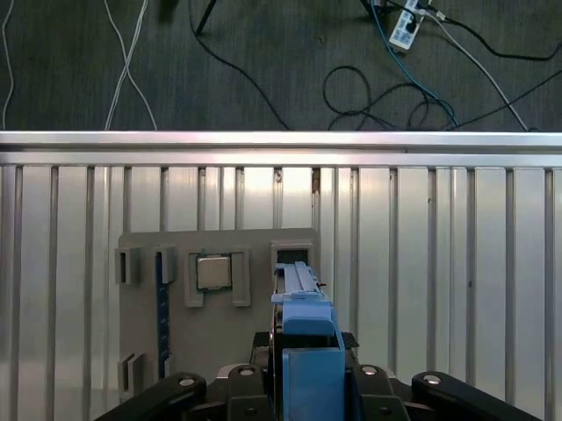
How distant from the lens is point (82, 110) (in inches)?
48.92

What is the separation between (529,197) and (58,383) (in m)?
0.532

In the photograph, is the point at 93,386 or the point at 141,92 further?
the point at 141,92

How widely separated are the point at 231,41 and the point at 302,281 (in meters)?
1.239

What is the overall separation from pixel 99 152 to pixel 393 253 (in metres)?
0.331

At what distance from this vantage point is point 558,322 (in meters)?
0.353

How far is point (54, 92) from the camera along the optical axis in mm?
1250

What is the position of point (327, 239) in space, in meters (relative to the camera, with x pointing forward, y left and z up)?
(0.363, -0.050, -0.025)

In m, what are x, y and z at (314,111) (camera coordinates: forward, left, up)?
(1.210, -0.125, 0.357)

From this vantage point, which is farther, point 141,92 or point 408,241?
point 141,92

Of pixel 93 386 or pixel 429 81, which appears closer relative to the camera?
pixel 93 386

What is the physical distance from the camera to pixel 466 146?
360 mm

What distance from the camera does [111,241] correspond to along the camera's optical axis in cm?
36.9

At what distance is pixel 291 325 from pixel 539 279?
353 mm

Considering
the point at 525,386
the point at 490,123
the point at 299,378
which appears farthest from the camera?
the point at 490,123

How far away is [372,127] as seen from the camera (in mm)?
1203

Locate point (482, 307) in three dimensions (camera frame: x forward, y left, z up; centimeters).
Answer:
(35.6, -21.0, -9.6)

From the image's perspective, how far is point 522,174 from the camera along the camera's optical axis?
359 millimetres

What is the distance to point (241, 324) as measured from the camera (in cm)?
35.3

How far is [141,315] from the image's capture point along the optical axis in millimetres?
357

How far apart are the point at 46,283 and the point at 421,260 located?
0.396 m

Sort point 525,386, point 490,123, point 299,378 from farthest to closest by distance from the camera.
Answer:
point 490,123 → point 525,386 → point 299,378

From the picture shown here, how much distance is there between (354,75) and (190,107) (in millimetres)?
581
